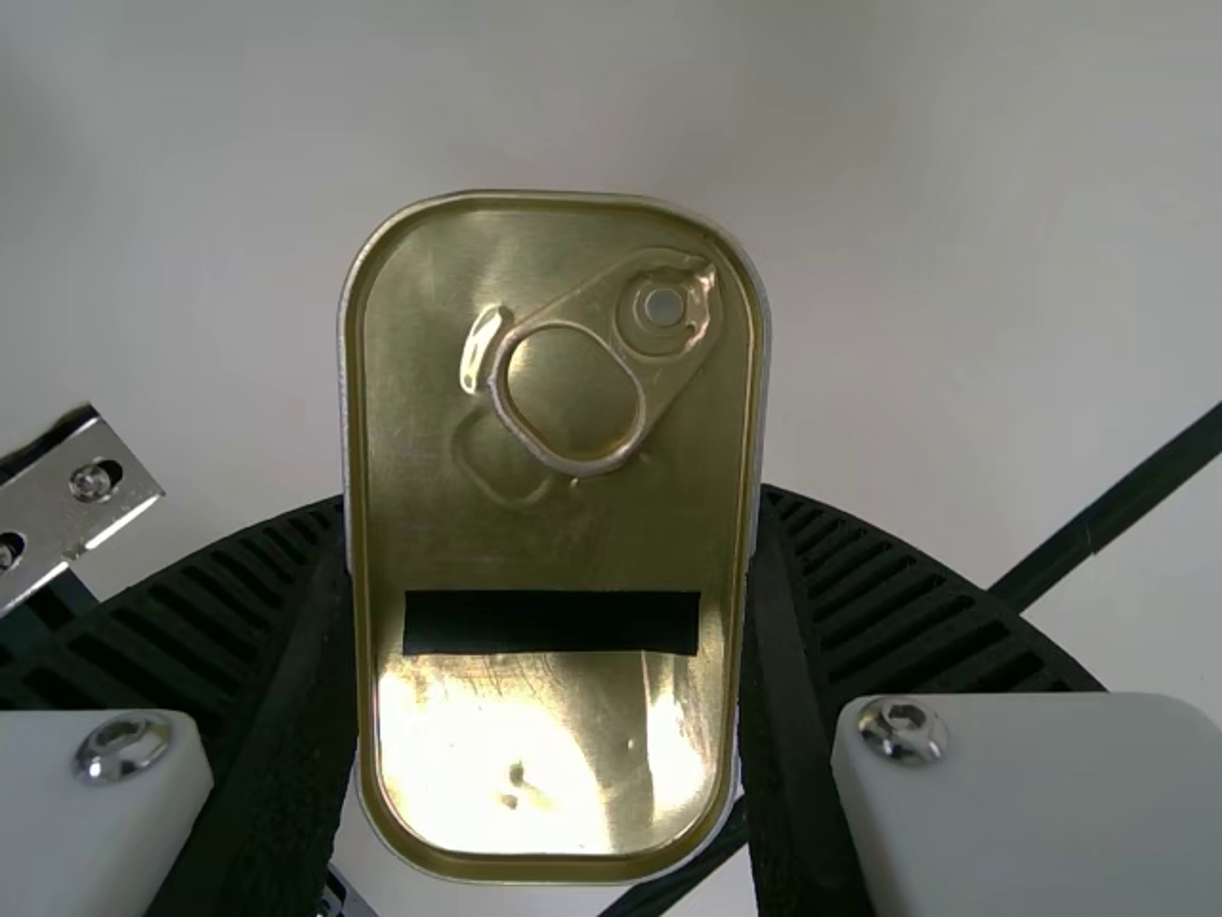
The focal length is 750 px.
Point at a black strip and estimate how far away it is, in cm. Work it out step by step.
Position in the image: (464, 621)
Endpoints: (405, 622), (697, 622)
Apparent size = 697 - 405 = 292 px
True size ~ 3.9 cm
Distance from the camera = focal length * true size / apparent size = 750 * 3.9 / 292 = 10.0 cm
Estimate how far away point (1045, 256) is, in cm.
29.1
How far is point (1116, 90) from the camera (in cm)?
29.0
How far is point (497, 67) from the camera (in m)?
0.252
